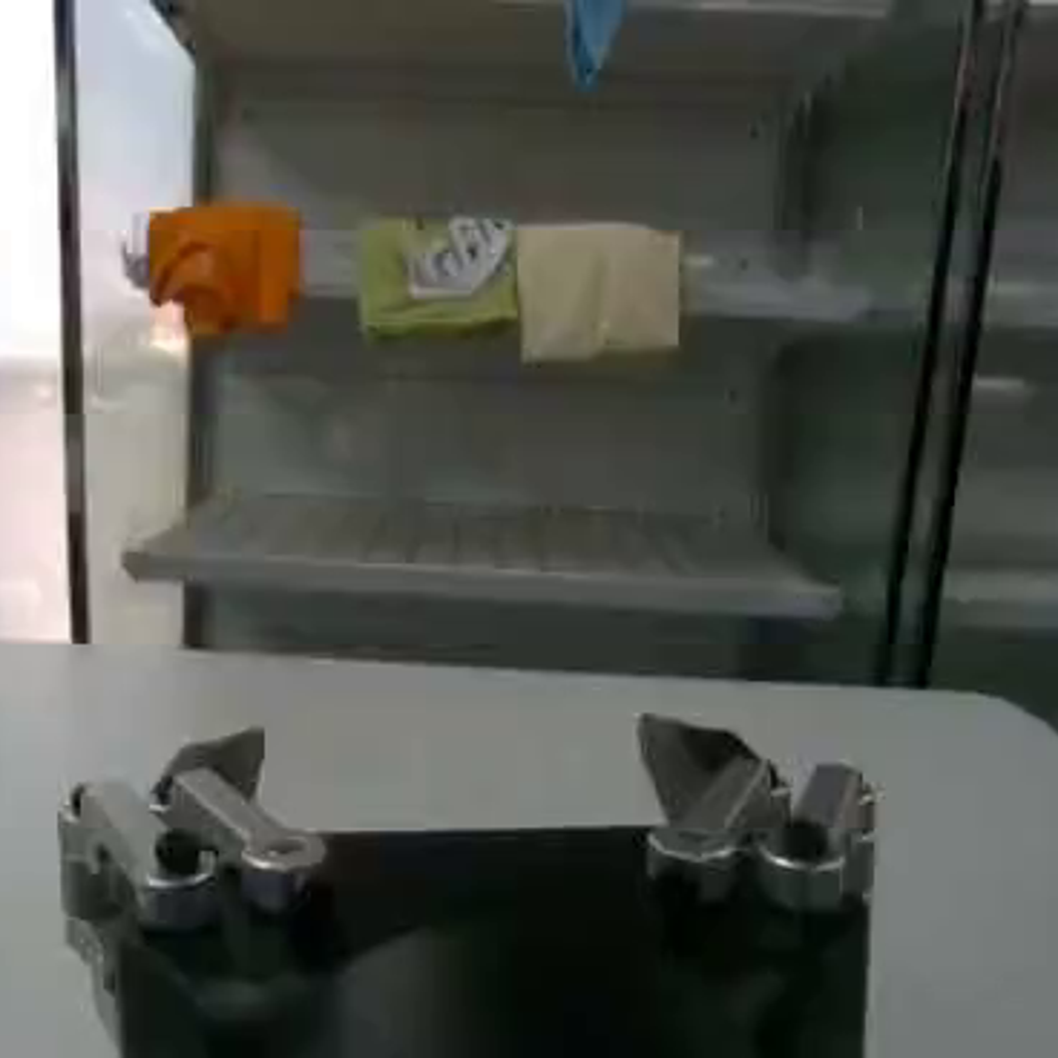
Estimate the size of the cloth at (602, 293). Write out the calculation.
Physical size: about 19.0 cm
Endpoints: (518, 293), (679, 293)
Size in pixels = 679 - 518 = 161 px
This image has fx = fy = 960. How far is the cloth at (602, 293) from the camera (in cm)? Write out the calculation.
Depth = focal length * physical size / size in pixels = 960 * 19.0 / 161 = 113.3 cm
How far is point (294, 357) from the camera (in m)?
1.517
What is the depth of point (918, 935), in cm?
37.3
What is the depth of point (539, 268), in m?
1.120
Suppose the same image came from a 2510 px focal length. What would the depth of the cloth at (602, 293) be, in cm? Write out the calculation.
Depth = focal length * physical size / size in pixels = 2510 * 19.0 / 161 = 296.2 cm
